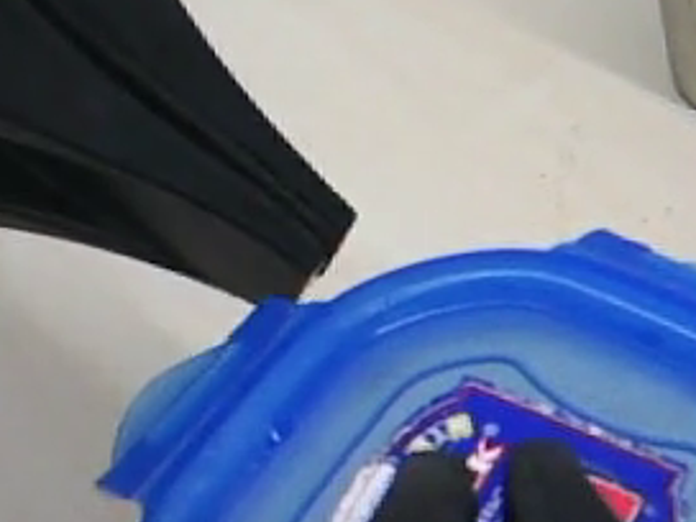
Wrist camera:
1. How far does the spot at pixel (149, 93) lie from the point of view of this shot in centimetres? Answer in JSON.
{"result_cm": 19}
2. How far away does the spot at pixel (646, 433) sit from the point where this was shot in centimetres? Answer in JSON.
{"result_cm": 15}
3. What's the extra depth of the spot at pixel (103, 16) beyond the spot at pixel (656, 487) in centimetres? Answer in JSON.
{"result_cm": 5}
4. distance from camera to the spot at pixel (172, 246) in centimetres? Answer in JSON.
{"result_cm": 20}
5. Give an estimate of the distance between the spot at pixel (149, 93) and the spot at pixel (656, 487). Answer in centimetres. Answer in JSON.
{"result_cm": 10}
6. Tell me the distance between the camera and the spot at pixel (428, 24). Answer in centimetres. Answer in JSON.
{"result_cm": 48}
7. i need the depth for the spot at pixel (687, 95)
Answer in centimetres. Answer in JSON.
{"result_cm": 43}
